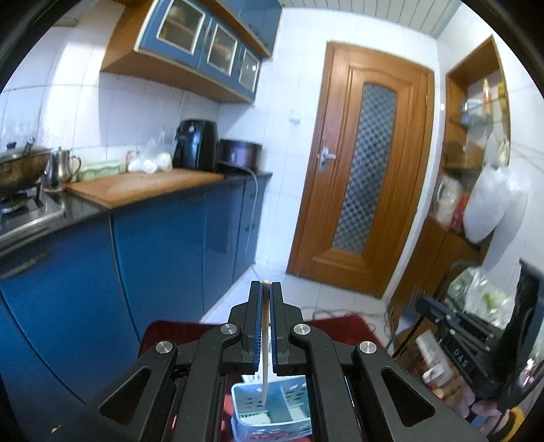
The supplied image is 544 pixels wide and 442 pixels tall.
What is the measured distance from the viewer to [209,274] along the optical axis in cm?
109.5

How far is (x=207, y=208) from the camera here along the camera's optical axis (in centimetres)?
91.1

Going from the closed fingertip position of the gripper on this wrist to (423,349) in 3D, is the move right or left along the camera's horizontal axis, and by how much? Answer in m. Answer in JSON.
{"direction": "right", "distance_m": 0.448}

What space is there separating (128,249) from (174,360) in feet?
1.980

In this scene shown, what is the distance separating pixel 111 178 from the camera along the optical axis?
0.655 m

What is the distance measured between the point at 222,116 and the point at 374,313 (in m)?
1.961

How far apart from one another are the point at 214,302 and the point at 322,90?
5.293 ft

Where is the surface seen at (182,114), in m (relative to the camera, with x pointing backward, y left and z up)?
(-1.135, 0.561, 0.770)

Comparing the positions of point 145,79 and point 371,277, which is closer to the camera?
point 145,79

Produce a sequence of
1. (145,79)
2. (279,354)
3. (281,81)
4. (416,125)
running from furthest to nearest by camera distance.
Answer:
(281,81)
(416,125)
(145,79)
(279,354)

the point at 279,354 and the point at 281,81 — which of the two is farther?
the point at 281,81

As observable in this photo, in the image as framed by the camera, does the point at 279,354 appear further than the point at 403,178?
No

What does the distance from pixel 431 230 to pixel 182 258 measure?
1.398 meters

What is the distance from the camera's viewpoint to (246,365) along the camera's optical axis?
0.066 meters

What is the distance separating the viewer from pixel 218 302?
1.296 m

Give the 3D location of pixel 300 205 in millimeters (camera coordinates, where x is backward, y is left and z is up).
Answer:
(-1534, -239, 197)

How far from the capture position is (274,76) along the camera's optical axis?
128.5cm

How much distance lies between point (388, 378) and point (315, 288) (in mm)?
1629

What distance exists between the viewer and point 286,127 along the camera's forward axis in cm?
140.1

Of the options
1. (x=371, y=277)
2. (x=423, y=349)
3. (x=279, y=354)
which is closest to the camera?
(x=279, y=354)

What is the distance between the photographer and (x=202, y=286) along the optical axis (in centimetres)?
104.4

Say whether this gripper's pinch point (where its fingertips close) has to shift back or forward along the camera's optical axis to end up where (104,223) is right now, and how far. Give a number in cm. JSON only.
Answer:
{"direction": "forward", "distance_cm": 29.6}

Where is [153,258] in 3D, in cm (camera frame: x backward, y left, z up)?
(-64.6, 39.6, -9.0)

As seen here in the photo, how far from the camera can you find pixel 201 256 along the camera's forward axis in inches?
37.89

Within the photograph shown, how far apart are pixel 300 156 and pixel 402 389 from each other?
1534 mm

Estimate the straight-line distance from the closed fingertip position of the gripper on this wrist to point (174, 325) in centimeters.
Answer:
40.9

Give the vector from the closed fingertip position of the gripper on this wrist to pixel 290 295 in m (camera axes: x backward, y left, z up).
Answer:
(-1.350, -0.162, -0.427)
